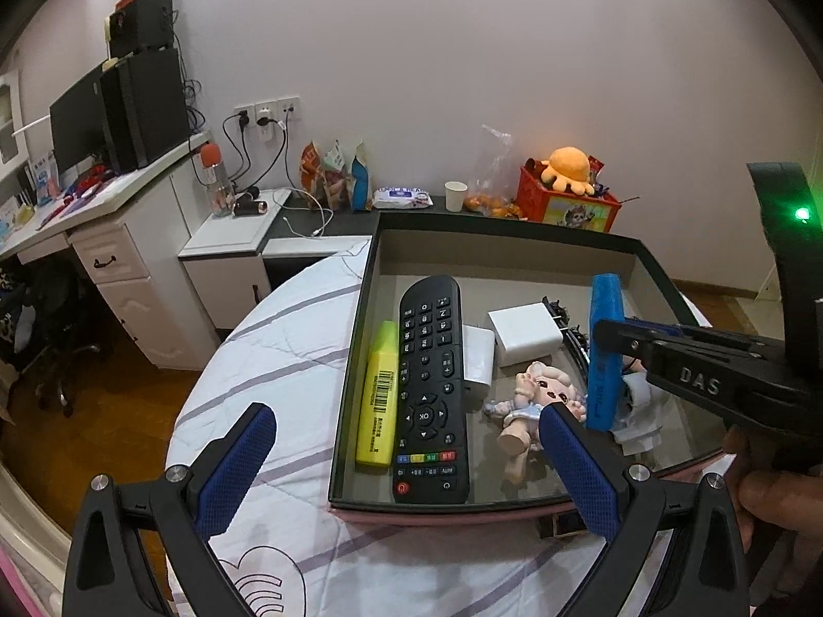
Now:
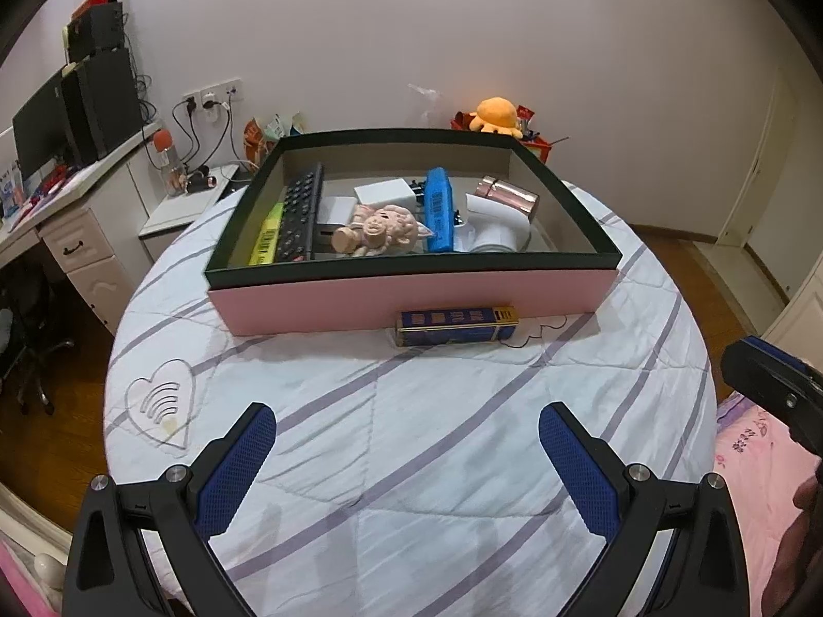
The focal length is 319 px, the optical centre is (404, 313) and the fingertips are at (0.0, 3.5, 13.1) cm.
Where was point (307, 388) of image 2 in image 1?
[447, 600]
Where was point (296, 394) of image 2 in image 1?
[434, 606]
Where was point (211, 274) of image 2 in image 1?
[337, 502]
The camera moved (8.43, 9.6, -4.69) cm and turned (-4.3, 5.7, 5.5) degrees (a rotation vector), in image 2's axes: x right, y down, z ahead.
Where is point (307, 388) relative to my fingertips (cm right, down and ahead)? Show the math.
Same point in image 1: (447, 600)
Lens distortion: too large to triangulate
Estimated depth ≈ 18.0 cm
Right of the camera ≈ -5.7 cm
Down from the camera ≈ 4.5 cm
Offset = (right, down, depth) - fingertips = (-5.7, 4.5, 18.0) - (0.0, 3.5, 13.1) = (-5.7, 1.0, 4.9) cm
Is that point where the fingertips would close? no
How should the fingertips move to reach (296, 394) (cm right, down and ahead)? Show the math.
Same point in image 1: (434, 606)
Lens distortion: too large to triangulate
Estimated depth ≈ 17.7 cm
Right of the camera ≈ -6.4 cm
Down from the camera ≈ 4.8 cm
Offset = (right, down, depth) - fingertips = (-6.4, 4.8, 17.7) - (0.0, 3.5, 13.1) = (-6.4, 1.3, 4.6) cm
Is that point where the fingertips would close? no
